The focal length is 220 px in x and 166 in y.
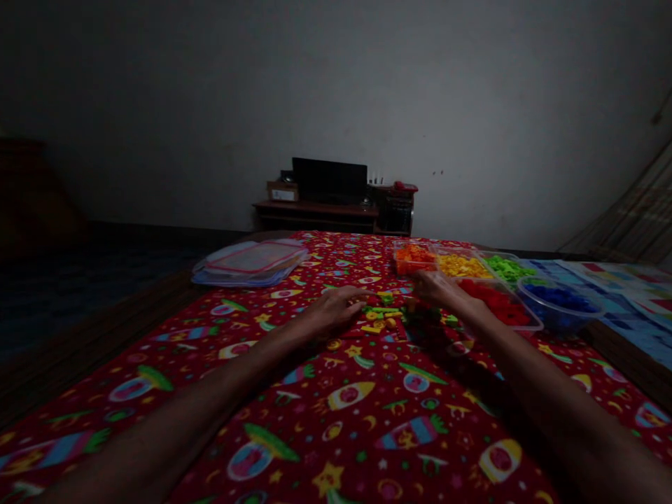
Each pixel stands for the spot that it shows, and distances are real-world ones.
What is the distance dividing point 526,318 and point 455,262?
0.793 ft

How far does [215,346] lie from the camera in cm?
37.1

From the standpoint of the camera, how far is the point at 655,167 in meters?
1.045

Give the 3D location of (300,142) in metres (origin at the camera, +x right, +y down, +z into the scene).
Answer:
(-0.215, -1.015, 1.734)

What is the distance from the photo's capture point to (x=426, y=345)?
0.313 metres

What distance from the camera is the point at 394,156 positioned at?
1680 mm

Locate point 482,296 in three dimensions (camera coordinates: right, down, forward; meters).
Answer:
(0.268, 0.110, 0.349)

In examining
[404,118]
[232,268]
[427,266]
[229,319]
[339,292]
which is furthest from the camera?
[404,118]

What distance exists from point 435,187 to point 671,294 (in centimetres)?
183.0

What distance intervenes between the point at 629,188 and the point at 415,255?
251.8 cm

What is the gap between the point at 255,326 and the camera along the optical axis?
0.398 meters

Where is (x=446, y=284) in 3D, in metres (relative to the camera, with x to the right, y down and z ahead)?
(0.163, 0.065, 0.298)

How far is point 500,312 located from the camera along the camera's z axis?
1.028 ft

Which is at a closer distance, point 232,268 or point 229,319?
point 229,319

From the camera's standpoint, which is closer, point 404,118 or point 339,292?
point 339,292

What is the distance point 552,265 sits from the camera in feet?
3.601

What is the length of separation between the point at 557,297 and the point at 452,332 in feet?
0.748

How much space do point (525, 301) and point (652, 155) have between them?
234.7cm

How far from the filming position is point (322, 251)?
0.697 meters

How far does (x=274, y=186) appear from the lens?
1.691 meters

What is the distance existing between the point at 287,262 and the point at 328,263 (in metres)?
0.107

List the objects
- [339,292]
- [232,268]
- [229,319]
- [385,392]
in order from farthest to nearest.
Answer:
[232,268] → [229,319] → [339,292] → [385,392]
